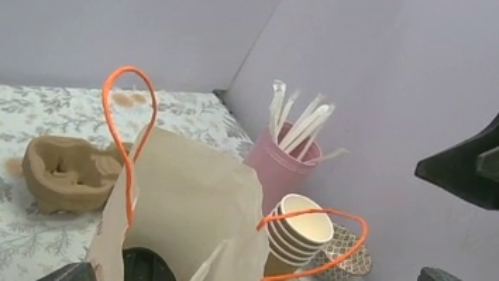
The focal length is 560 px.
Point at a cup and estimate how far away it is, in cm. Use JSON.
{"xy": [281, 172], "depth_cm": 87.0}
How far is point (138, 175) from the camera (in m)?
0.54
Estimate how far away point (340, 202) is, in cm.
107.4
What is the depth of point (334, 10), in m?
1.04
